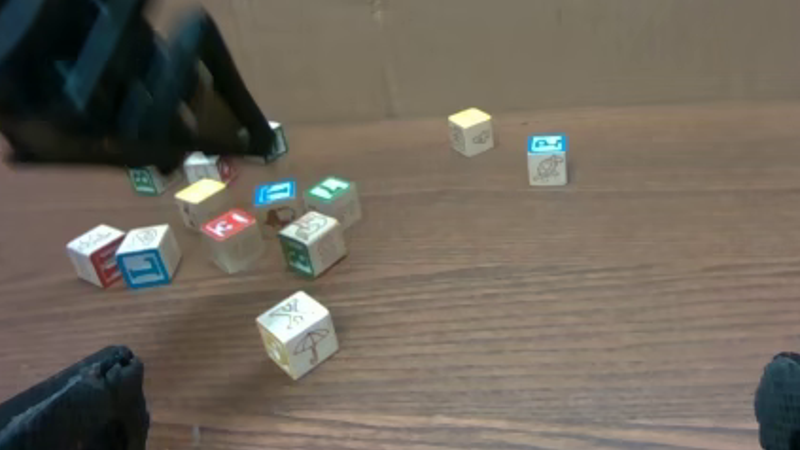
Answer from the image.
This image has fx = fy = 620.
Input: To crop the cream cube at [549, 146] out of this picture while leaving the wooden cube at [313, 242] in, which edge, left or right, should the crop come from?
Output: right
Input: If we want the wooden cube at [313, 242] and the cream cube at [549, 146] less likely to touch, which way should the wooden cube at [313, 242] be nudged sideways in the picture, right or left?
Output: left
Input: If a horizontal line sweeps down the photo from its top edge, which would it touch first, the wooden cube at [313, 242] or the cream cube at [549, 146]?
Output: the cream cube
